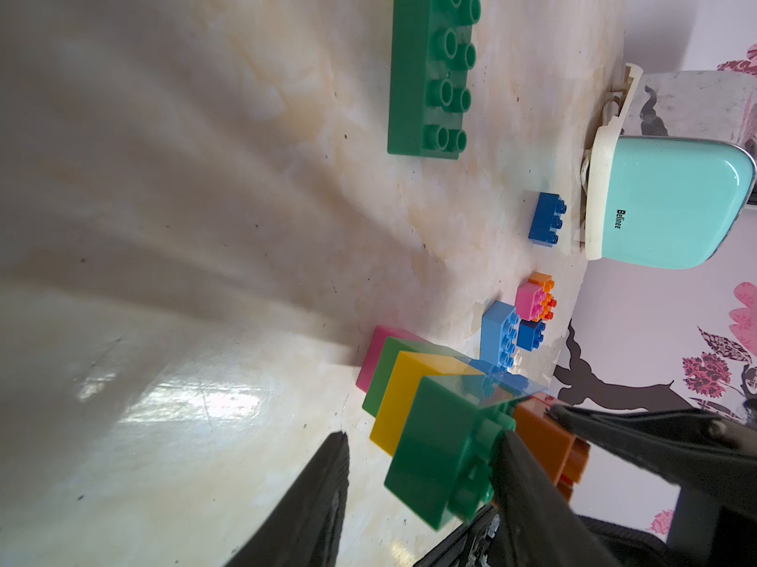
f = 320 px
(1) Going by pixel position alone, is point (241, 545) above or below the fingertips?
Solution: In the 2D image, point (241, 545) is below the fingertips.
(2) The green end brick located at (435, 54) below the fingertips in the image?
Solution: No.
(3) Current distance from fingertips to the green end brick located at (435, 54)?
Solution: About 132mm straight-line.
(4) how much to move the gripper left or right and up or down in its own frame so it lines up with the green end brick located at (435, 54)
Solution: Shift 7mm to the right and 103mm up.
